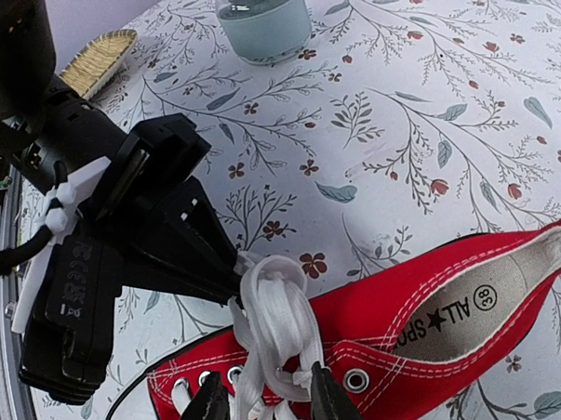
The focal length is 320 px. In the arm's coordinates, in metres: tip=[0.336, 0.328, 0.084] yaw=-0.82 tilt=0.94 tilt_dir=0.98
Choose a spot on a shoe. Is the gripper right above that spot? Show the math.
Shoe: at (413, 332)
Where the gripper would land: (279, 381)
Offset right in the image: about 0.055 m
Offset up in the image: about 0.016 m
Image right, in the arm's axes = (cos(yaw), sin(yaw)) = (cos(-0.82), sin(-0.82)) = (0.682, -0.731)
Image up, in the arm's axes = (-sin(yaw), cos(yaw)) = (0.731, 0.682)
Move = offset right * image right + offset up * image up = 0.055 * (0.682, -0.731) + 0.016 * (0.731, 0.682) = (0.049, -0.029) m
Target = tip + move = (0.336, 0.328) + (0.049, -0.029) = (0.385, 0.299) m
Distance to move = sqrt(0.049^2 + (-0.029)^2) = 0.057 m
Lined up (within 0.02 m)? 0.057 >= 0.02, so no
